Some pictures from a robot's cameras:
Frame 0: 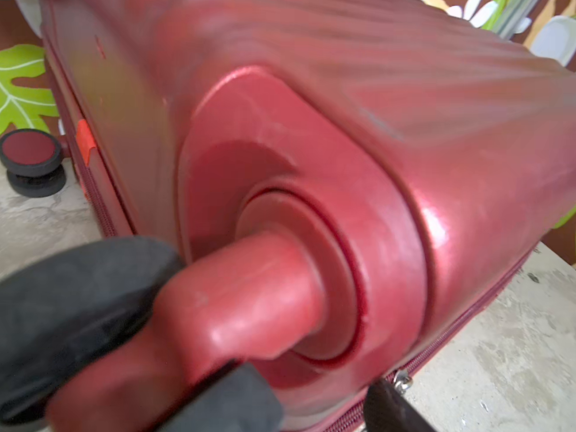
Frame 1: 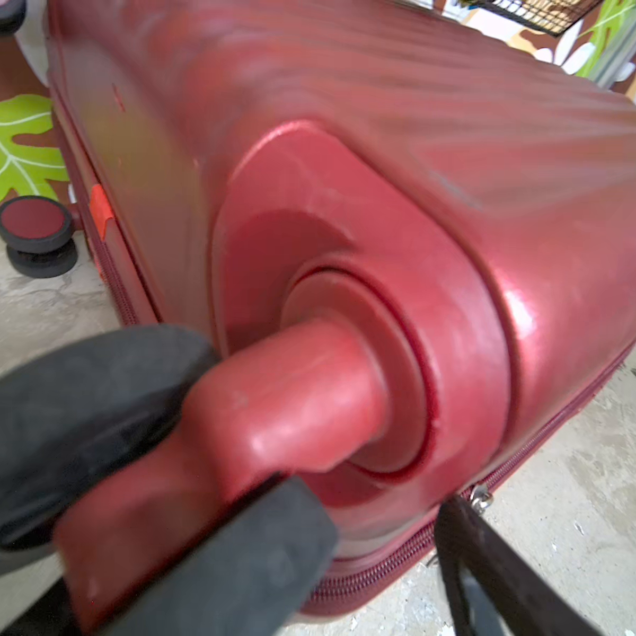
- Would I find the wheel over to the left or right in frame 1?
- Left.
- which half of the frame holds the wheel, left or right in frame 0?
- Left.
